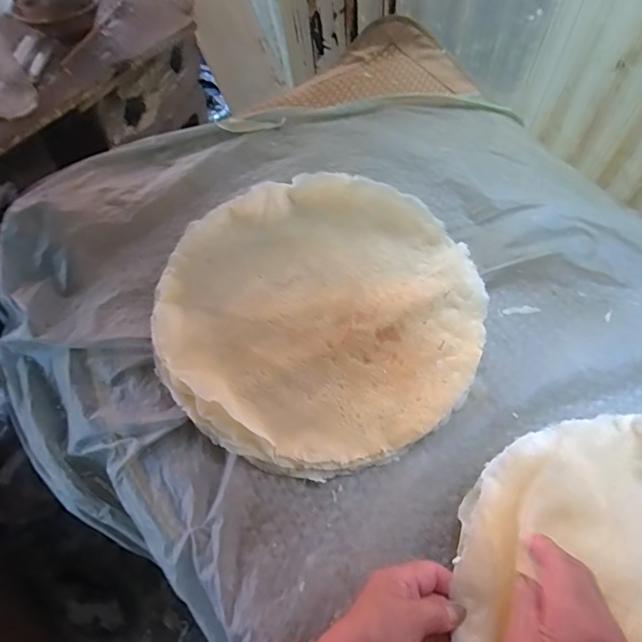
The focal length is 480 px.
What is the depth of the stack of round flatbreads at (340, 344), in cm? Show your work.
Opposite edges: (151, 330), (486, 330)
Actual size ≈ 36.8 cm
Size in pixels = 486 − 151 = 335 px
Depth = focal length × actual size ÷ size in pixels = 480 × 36.8 ÷ 335 = 52.7 cm
